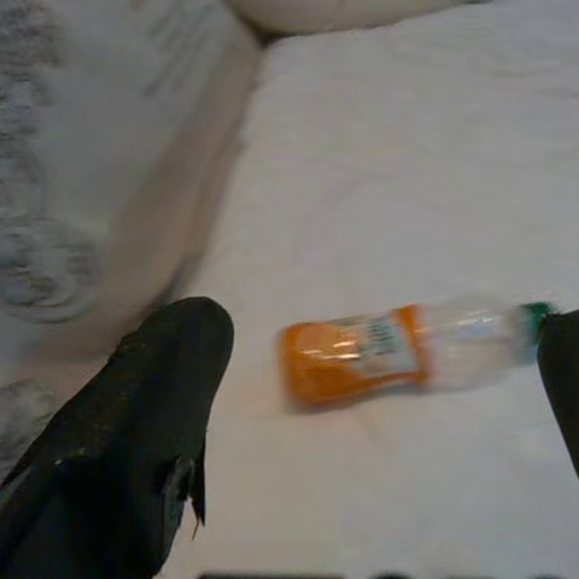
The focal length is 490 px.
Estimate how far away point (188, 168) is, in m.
0.576
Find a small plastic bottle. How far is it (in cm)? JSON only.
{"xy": [407, 350], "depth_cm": 31.6}
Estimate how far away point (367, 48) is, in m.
0.909
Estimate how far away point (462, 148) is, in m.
0.589
